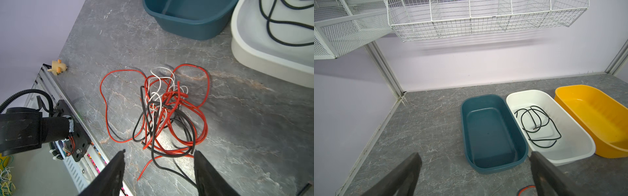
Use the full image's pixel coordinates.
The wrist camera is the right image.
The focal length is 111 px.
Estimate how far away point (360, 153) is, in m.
0.406
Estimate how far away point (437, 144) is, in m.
0.373
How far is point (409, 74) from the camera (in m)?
0.582
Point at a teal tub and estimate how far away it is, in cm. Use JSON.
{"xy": [491, 135], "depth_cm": 37.6}
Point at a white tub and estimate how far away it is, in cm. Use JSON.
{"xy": [572, 132], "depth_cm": 32.9}
